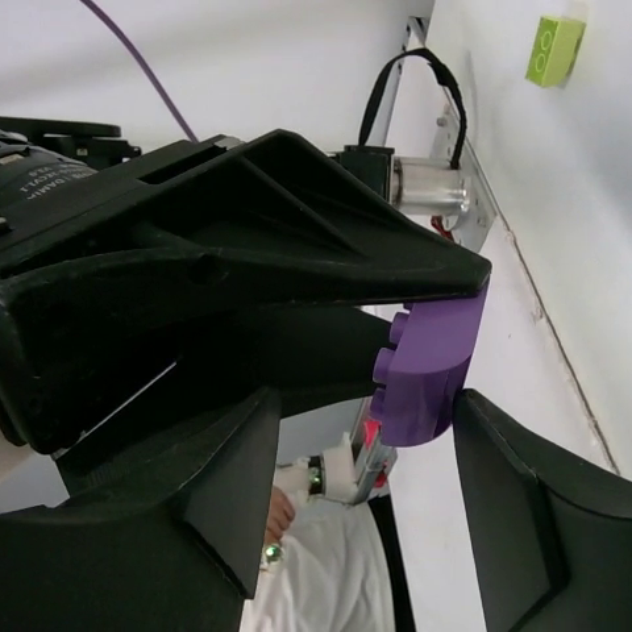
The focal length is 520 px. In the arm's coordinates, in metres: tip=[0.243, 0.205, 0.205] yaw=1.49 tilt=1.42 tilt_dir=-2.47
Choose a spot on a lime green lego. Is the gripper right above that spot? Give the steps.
Lime green lego: at (557, 36)
Where the gripper would land: (365, 397)
Gap right in the image ≈ -0.207 m (measured parallel to the ground, though from here the point appears right of the landing spot)
Gap up in the image ≈ 0.223 m
Image right, in the arm's axes = (cos(yaw), sin(yaw)) = (cos(1.49), sin(1.49)) = (0.081, 0.997)
Image up, in the arm's axes = (-sin(yaw), cos(yaw)) = (-0.997, 0.081)
Move = gap right × image right + gap up × image up = -0.207 × (0.081, 0.997) + 0.223 × (-0.997, 0.081) = (-0.239, -0.188) m
Target = tip + move = (0.243, 0.205) + (-0.239, -0.188) = (0.004, 0.017) m
Distance to move = √((-0.239)² + (-0.188)²) = 0.304 m
Lined up (within 0.02 m)? 0.304 ≥ 0.02, so no
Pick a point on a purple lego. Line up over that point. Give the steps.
Purple lego: at (420, 375)
Where the gripper would land: (365, 397)
Gap right in the image ≈ 0.019 m
Gap up in the image ≈ 0.010 m
Image right, in the arm's axes = (cos(yaw), sin(yaw)) = (cos(1.49), sin(1.49)) = (0.081, 0.997)
Image up, in the arm's axes = (-sin(yaw), cos(yaw)) = (-0.997, 0.081)
Move = gap right × image right + gap up × image up = 0.019 × (0.081, 0.997) + 0.010 × (-0.997, 0.081) = (-0.008, 0.020) m
Target = tip + move = (0.243, 0.205) + (-0.008, 0.020) = (0.235, 0.225) m
Distance to move = √((-0.008)² + 0.020²) = 0.022 m
Lined up to begin with (within 0.02 m)? 0.022 ≥ 0.02, so no
